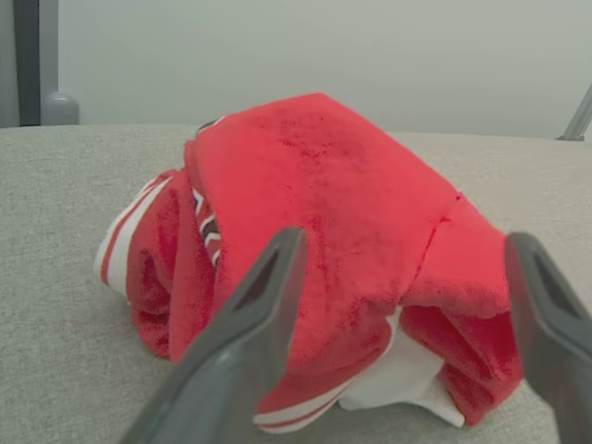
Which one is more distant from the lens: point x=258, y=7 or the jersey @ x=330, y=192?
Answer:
point x=258, y=7
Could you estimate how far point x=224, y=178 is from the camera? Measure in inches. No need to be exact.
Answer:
about 7 in
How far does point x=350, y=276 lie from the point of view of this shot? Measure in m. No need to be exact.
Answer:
about 0.15 m
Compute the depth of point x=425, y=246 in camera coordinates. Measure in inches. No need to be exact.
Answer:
about 6 in
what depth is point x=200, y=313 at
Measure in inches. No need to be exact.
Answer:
about 7 in
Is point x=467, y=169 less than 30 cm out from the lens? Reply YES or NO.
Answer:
NO
